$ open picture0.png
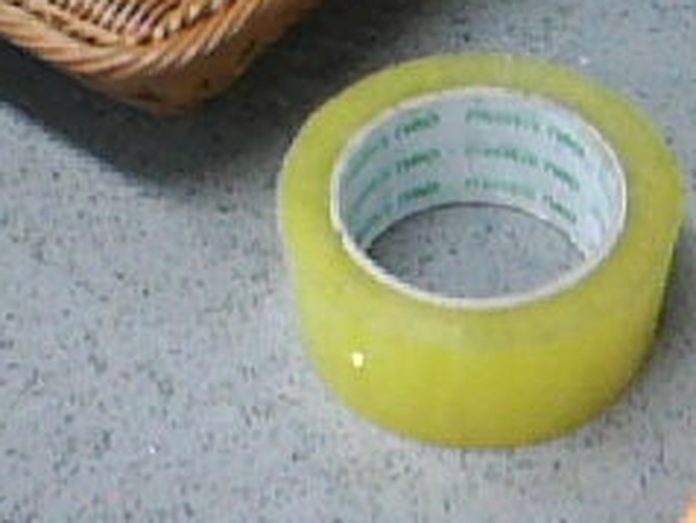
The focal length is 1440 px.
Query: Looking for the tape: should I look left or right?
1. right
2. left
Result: 1
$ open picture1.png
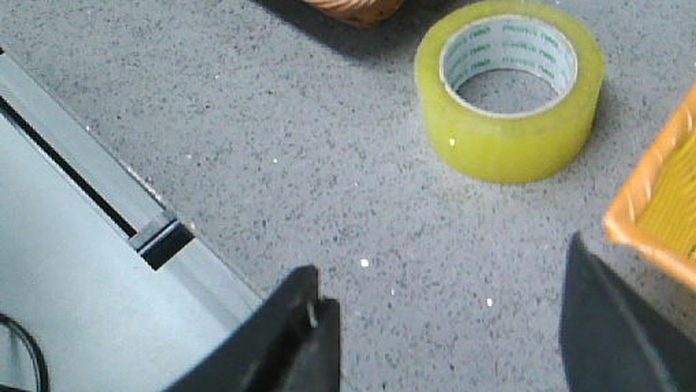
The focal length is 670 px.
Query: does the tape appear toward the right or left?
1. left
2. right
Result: 2
